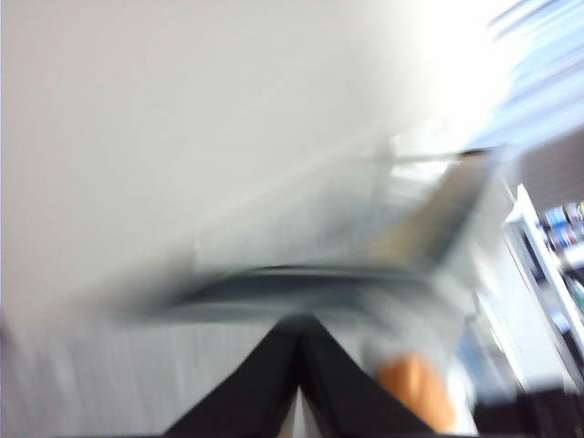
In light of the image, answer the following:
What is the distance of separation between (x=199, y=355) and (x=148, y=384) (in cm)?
4.1

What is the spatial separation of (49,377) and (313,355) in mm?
180

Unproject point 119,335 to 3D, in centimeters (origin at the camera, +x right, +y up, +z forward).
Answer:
(-10.5, -6.8, 24.2)

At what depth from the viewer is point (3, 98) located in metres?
0.241

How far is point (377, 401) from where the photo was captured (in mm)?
72

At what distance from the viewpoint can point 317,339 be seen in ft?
0.320

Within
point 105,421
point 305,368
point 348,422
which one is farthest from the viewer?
point 105,421

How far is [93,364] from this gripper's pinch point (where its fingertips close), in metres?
0.160

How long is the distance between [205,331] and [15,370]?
0.383 feet

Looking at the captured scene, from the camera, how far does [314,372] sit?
0.276ft

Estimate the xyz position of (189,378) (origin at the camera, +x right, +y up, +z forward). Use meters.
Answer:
(-0.070, -0.102, 0.268)

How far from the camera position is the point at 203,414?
0.238 ft

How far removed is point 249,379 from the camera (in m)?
0.083

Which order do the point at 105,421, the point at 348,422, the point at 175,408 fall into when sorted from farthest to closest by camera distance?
the point at 175,408 → the point at 105,421 → the point at 348,422

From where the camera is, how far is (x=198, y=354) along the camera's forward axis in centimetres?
28.0

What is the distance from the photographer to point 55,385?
0.682 ft

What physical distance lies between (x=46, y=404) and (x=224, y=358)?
0.117 m

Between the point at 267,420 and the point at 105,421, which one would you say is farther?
the point at 105,421

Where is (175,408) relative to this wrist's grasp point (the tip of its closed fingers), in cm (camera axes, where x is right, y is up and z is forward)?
(-7.6, -8.5, 13.0)

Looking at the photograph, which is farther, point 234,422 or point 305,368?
point 305,368

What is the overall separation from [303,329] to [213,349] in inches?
8.12

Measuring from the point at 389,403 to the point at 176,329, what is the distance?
228 mm

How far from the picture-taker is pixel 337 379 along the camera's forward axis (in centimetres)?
8.0

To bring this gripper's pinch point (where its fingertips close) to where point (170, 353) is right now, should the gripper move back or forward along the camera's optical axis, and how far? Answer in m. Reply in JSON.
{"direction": "forward", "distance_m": 0.141}

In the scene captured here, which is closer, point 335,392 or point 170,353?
point 335,392

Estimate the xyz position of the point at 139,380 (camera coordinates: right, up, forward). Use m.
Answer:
(-0.093, -0.093, 0.242)
